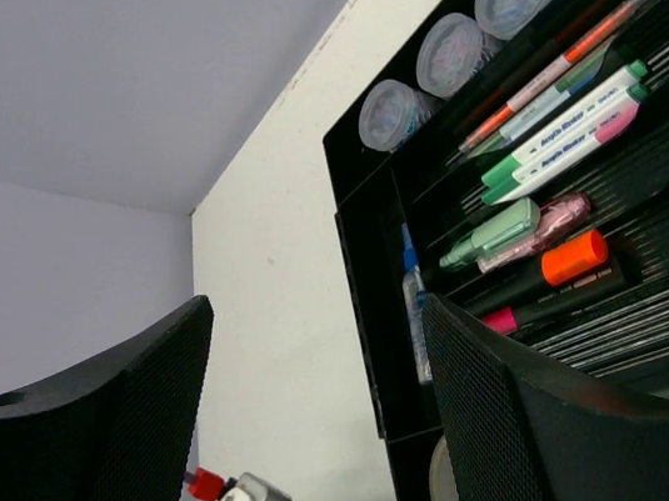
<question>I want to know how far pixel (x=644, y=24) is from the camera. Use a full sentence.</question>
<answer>Along the camera's viewing axis, pixel (x=644, y=24) is 0.282 metres out.</answer>
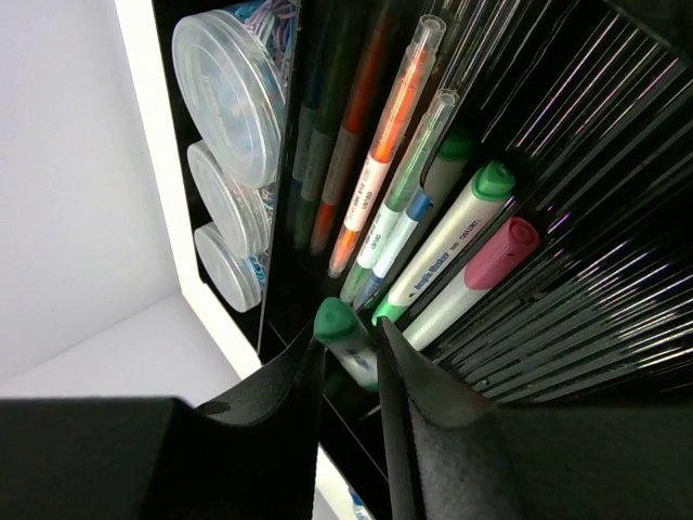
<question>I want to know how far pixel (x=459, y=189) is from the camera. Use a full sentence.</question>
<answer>Along the camera's viewing axis, pixel (x=459, y=189) is 0.146 metres out.</answer>
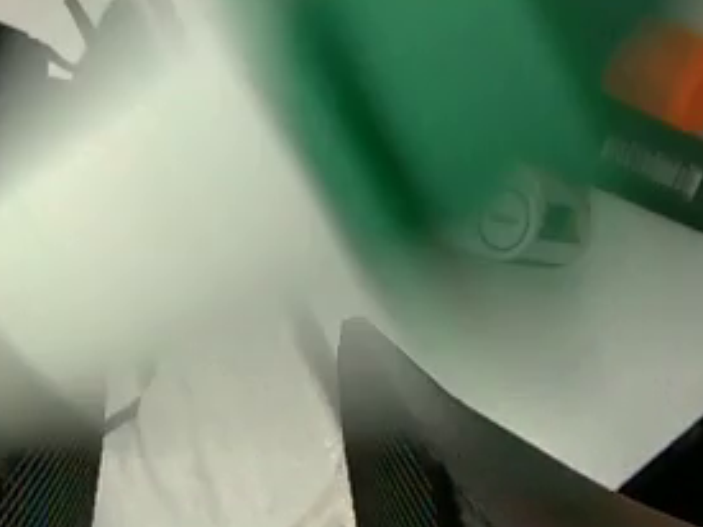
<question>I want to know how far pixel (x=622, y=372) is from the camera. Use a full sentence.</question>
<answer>Along the camera's viewing axis, pixel (x=622, y=372) is 0.321 metres out.</answer>
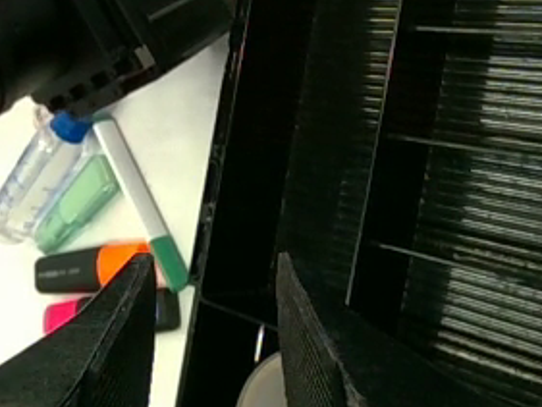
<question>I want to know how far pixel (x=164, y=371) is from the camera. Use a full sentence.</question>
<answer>Along the camera's viewing axis, pixel (x=164, y=371) is 0.421 metres out.</answer>
